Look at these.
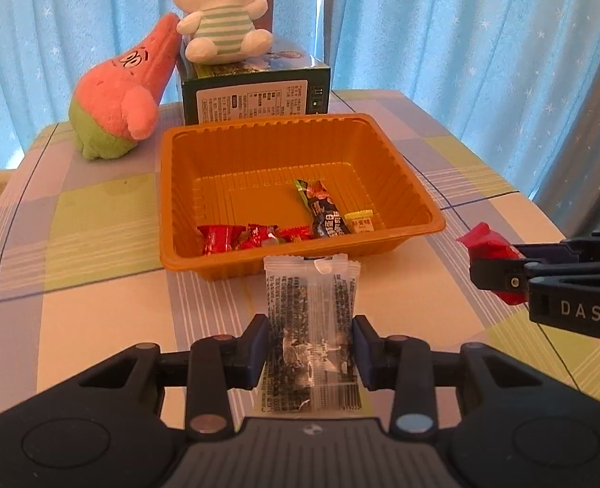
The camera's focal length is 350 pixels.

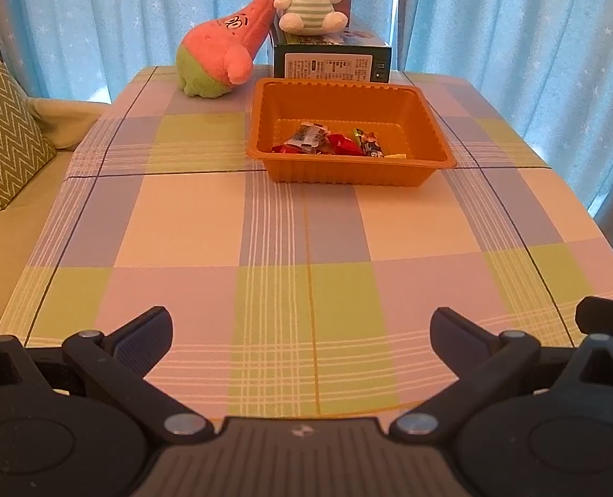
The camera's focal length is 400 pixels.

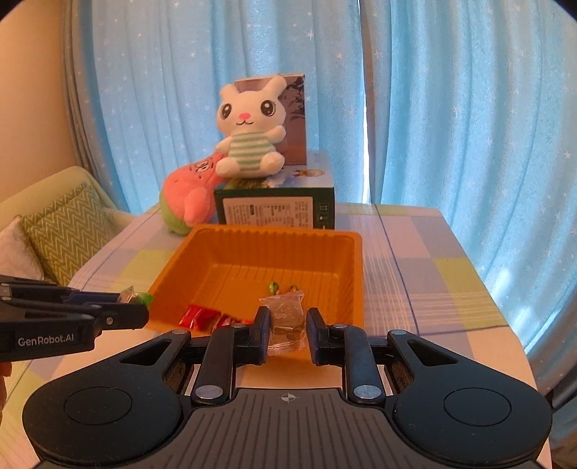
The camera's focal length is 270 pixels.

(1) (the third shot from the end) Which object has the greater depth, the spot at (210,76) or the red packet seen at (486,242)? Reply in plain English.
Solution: Of the spot at (210,76) and the red packet seen at (486,242), the one sitting further away is the spot at (210,76).
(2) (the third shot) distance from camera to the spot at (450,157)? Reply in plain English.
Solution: The spot at (450,157) has a depth from the camera of 0.561 meters.
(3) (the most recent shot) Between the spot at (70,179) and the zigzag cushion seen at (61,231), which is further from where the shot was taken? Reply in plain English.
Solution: Comparing how far the zigzag cushion seen at (61,231) and the spot at (70,179) are from the camera, the farther is the spot at (70,179).
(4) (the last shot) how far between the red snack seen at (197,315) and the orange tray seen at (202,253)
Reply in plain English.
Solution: As the crow flies, the red snack seen at (197,315) to the orange tray seen at (202,253) is 0.129 meters.
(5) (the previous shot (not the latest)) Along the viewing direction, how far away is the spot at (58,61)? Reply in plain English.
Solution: The distance between the lens and the spot at (58,61) is 1.061 meters.
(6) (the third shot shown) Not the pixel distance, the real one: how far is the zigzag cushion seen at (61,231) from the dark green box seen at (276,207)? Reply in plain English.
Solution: The distance of the zigzag cushion seen at (61,231) from the dark green box seen at (276,207) is about 1.010 meters.
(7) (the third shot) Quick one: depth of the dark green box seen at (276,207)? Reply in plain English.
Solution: The camera's distance to the dark green box seen at (276,207) comes out to 0.440 meters.
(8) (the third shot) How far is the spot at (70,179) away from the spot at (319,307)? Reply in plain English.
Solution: A straight line from the spot at (70,179) to the spot at (319,307) would be 1.334 meters long.
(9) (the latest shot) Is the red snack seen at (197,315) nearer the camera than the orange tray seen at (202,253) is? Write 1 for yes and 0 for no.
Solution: 1
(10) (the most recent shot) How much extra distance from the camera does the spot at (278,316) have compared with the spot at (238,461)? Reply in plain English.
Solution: Relative to the spot at (238,461), the spot at (278,316) is further back by 0.099 meters.
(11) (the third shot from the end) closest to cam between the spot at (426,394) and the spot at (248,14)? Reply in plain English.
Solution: For the spot at (426,394) versus the spot at (248,14), closer to the camera is the spot at (426,394).
